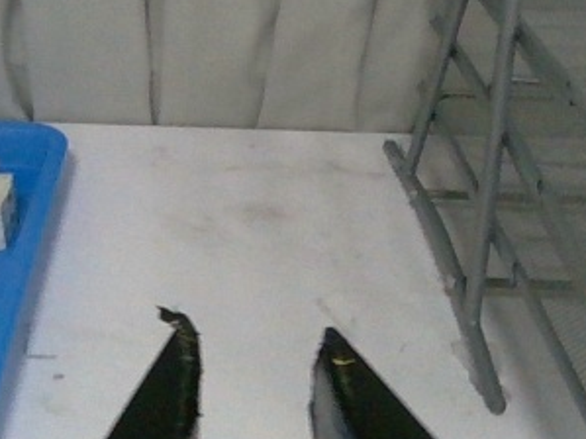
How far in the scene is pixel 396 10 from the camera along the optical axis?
61.6 cm

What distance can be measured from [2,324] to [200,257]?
154 millimetres

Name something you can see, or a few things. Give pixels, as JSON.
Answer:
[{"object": "rack", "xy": [569, 169]}]

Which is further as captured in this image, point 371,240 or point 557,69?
point 371,240

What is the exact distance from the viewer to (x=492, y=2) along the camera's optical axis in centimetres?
49.8

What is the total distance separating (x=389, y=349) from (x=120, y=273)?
179 millimetres

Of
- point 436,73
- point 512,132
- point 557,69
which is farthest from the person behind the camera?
point 436,73

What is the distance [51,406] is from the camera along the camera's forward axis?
427 mm

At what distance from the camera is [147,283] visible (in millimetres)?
515

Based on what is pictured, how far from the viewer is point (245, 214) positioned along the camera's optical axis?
590mm

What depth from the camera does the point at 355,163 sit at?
662 mm

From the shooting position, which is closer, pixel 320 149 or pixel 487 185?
pixel 487 185

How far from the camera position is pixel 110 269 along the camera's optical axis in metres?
0.521

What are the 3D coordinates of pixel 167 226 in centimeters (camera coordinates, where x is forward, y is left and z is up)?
(56.8, 9.2, -0.5)

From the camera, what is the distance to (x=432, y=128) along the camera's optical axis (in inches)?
27.80

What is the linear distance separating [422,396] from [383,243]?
138mm

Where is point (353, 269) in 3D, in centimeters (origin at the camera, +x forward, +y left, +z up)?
(55.3, -4.0, -3.3)

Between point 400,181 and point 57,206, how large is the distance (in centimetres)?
27.2
